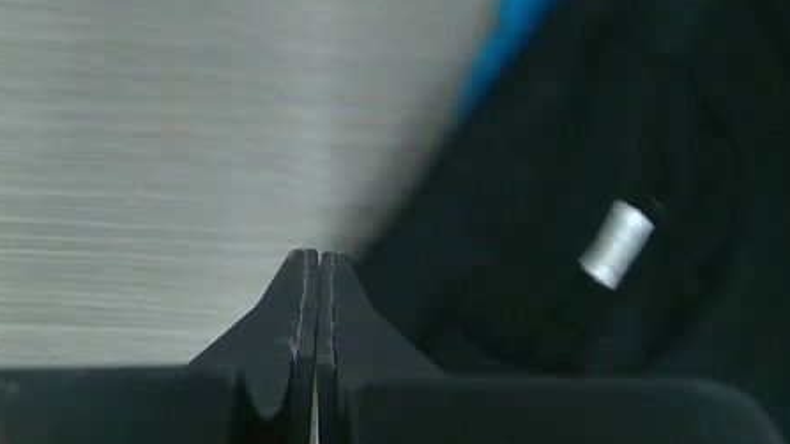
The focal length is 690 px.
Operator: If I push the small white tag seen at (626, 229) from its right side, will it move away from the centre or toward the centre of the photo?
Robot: toward the centre
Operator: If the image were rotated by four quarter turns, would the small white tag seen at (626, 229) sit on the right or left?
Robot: right
